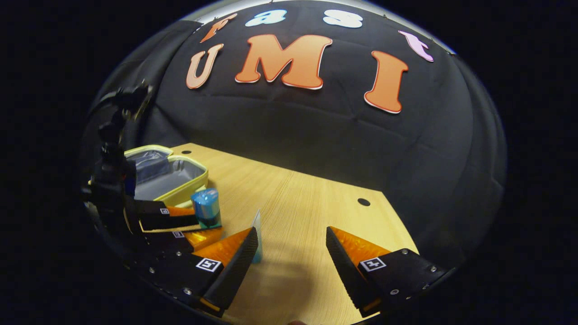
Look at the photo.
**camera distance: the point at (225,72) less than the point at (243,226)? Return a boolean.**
False

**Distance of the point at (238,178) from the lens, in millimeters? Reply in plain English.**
482 millimetres or so.

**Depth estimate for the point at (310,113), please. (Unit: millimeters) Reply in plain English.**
Maybe 487 millimetres.

